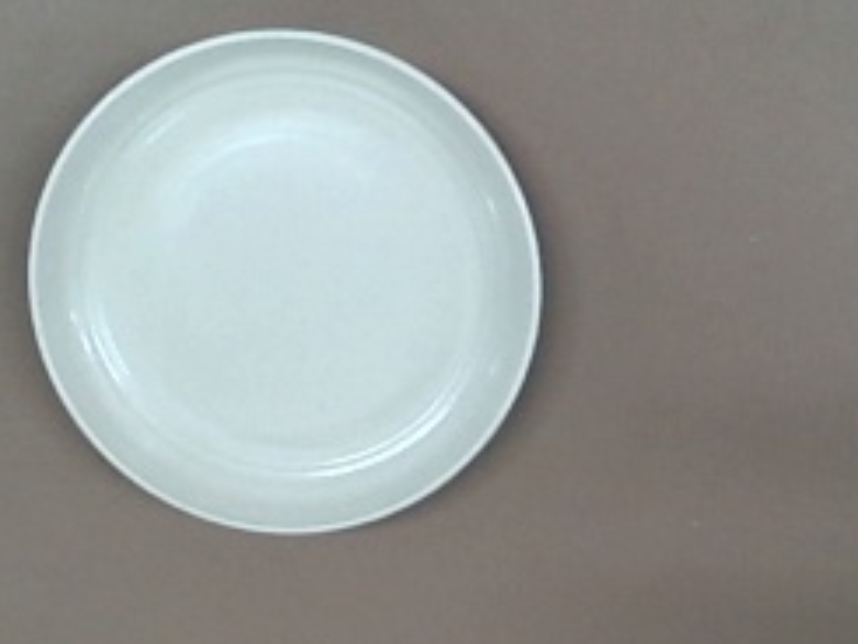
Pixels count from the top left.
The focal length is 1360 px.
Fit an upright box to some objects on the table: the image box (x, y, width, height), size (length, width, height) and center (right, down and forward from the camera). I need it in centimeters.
white plate: [28, 32, 511, 500], [19.5, 19.4, 1.9], [-5.6, -1.3, 54.7] cm

